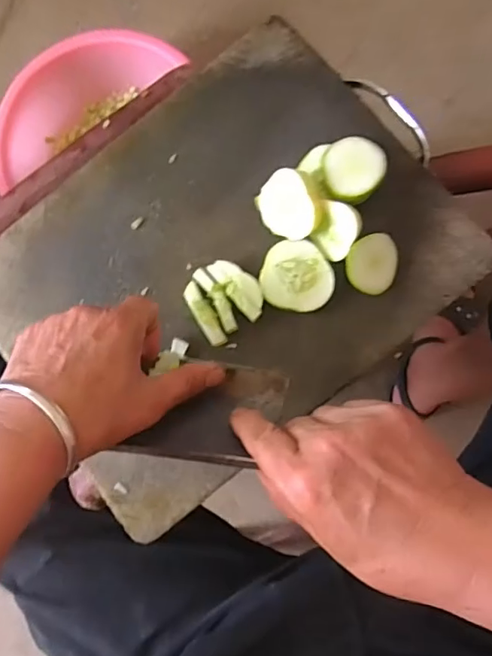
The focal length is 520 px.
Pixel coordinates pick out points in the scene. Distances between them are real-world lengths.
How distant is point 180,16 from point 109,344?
2.501 feet

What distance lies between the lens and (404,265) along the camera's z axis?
39.3 centimetres

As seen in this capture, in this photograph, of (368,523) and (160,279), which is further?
(160,279)

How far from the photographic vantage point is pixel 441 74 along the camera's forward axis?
0.814 meters

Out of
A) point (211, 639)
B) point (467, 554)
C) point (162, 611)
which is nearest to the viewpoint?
point (467, 554)

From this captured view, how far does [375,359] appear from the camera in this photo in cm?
39.0

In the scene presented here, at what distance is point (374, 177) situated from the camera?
373 millimetres

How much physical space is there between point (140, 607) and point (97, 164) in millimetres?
360

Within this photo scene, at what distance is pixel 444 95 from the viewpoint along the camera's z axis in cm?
81.7

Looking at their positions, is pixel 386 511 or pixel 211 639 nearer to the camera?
pixel 386 511

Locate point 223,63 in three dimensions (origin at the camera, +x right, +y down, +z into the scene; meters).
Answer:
(-0.019, -0.218, 0.428)

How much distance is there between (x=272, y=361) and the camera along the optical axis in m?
0.397

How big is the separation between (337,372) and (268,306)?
7.3 cm

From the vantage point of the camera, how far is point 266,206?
0.400 metres

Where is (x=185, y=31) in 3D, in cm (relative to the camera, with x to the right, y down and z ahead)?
(-10.0, -48.8, 85.4)

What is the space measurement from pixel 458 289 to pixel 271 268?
143mm

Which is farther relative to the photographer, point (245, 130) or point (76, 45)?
point (76, 45)

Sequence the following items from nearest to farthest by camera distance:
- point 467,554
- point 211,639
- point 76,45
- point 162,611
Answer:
1. point 467,554
2. point 211,639
3. point 162,611
4. point 76,45

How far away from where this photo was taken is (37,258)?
0.434 metres

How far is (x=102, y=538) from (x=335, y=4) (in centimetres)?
82.5

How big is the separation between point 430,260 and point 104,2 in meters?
0.786

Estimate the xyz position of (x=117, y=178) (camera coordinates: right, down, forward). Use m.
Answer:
(-0.106, -0.123, 0.427)

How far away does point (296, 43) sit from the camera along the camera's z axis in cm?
42.7
